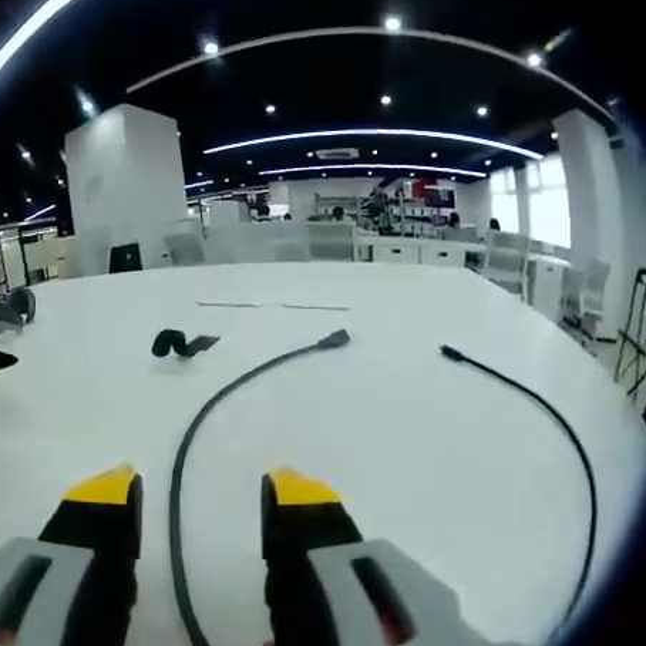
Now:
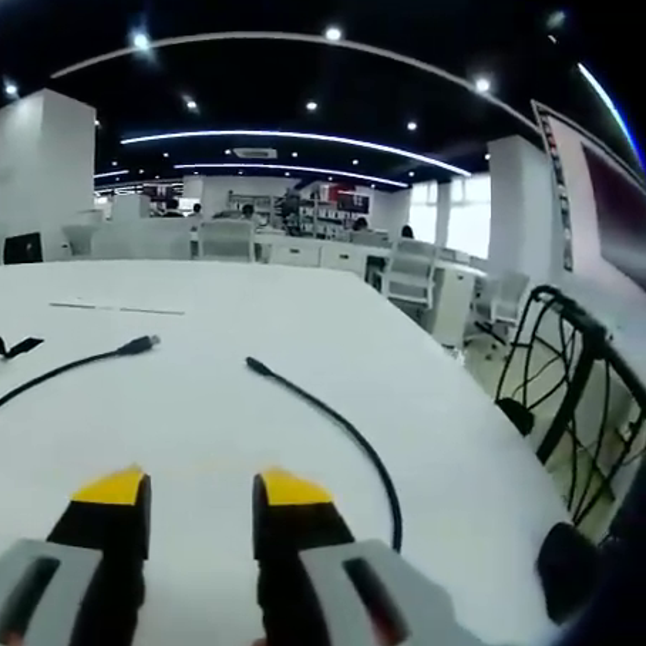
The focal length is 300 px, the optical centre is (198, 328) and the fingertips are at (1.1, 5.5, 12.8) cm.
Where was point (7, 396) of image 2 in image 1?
[223, 391]
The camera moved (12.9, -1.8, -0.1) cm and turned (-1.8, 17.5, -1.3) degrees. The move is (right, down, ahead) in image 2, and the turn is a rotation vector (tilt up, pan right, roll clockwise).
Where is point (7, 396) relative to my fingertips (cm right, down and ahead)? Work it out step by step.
Same point in image 1: (223, 391)
Lens distortion: too large to triangulate
Estimated depth: about 25.6 cm
Right of the camera: about -19.4 cm
Down from the camera: about 6.9 cm
From the fingertips = (right, down, depth) - fingertips = (-19.4, 6.9, 25.6) - (1.1, 5.5, 12.8) = (-20.5, 1.4, 12.8) cm
Is that point where the fingertips would close? no
